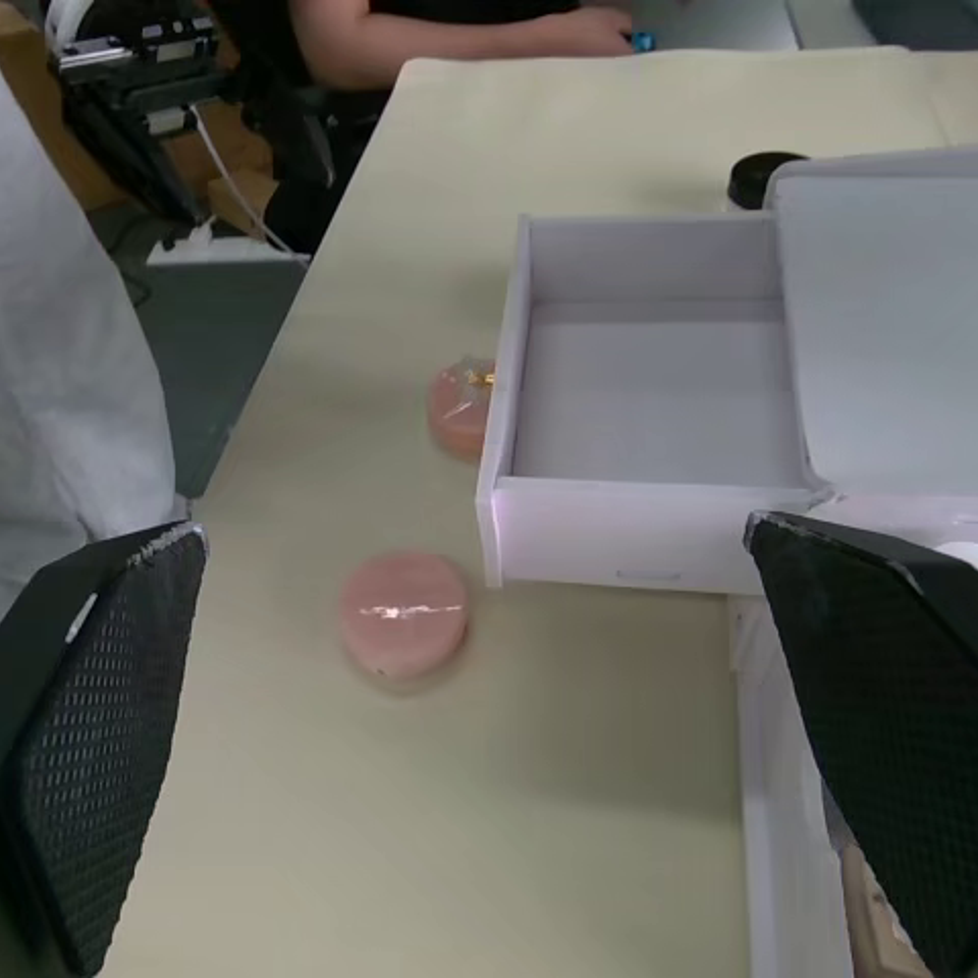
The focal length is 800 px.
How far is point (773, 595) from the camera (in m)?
0.100
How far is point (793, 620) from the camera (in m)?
0.094
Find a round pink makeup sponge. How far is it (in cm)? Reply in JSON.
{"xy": [406, 600], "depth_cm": 33.5}
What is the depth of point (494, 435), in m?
0.252
